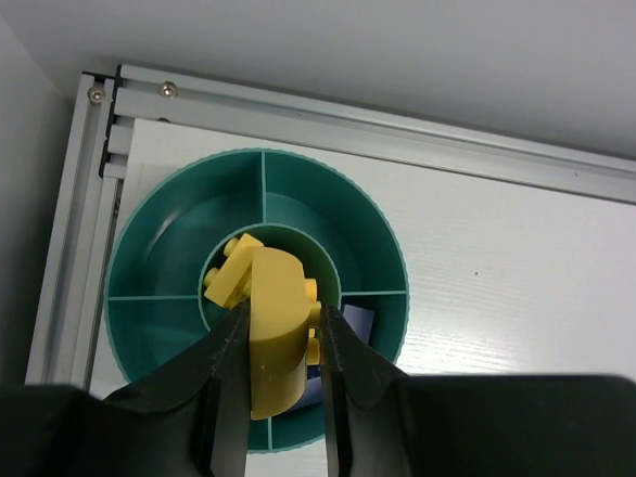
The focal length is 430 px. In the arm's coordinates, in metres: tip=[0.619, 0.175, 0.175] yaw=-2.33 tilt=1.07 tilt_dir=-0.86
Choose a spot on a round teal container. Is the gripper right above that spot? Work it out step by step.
Round teal container: pixel (294, 203)
Spot straight below the gripper: (287, 313)
Error right in the picture ≈ 0.018 m
Error up in the picture ≈ 0.075 m
Picture right, in the arm's axes = (cos(yaw), sin(yaw)) = (cos(-2.33), sin(-2.33)) = (-0.688, -0.725)
Picture up, in the arm's axes = (-sin(yaw), cos(yaw)) = (0.725, -0.688)
Move = error right * picture right + error up * picture up = 0.018 * (-0.688, -0.725) + 0.075 * (0.725, -0.688) = (0.042, -0.065) m
Goal = tip + move = (0.619, 0.175) + (0.042, -0.065) = (0.661, 0.110) m
Distance to move = sqrt(0.042^2 + (-0.065)^2) = 0.077 m
Lined up (within 0.02 m)? 0.077 >= 0.02, so no
